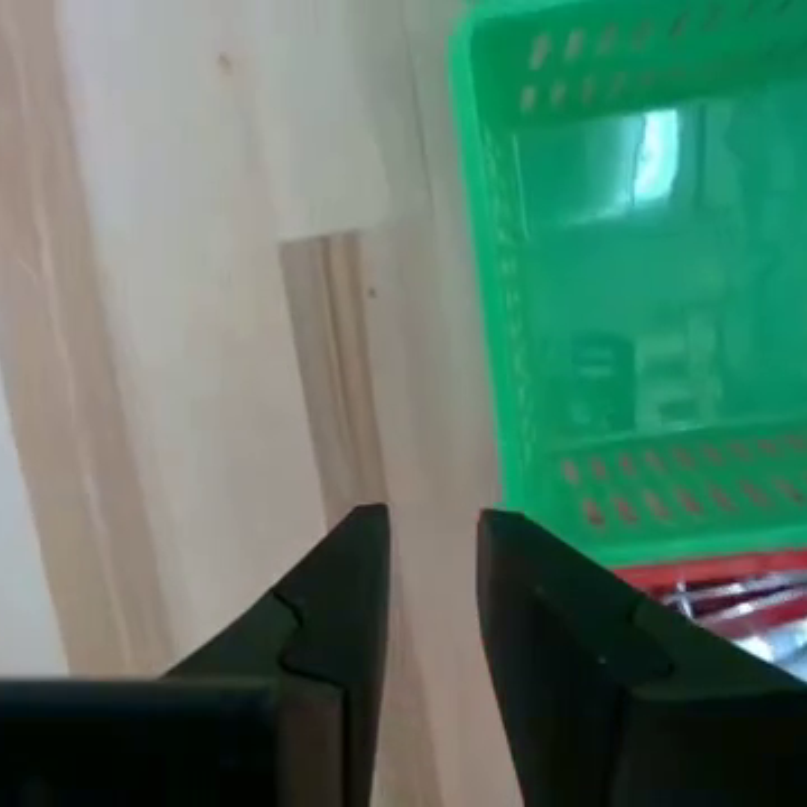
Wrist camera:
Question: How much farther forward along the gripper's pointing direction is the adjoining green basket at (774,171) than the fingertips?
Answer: 0.099 metres

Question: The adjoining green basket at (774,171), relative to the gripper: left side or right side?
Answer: right

